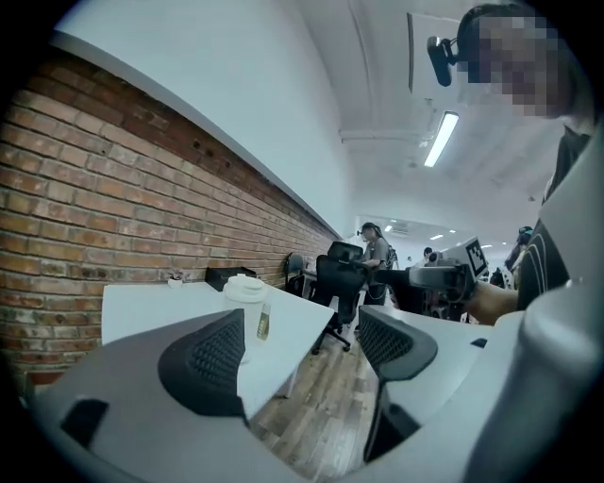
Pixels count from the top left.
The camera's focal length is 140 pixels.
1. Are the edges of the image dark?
Yes, the corners are black, with the scene inside a rounded fisheye view.
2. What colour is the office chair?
Black
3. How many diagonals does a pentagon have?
A pentagon has five diagonals.
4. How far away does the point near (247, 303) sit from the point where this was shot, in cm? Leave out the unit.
24
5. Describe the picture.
A fisheye view from a gripper shows white tables, a brick wall, black office chairs and several people in a room with a wooden floor.
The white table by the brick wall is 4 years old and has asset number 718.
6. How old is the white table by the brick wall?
The white table by the brick wall is 4 years old.
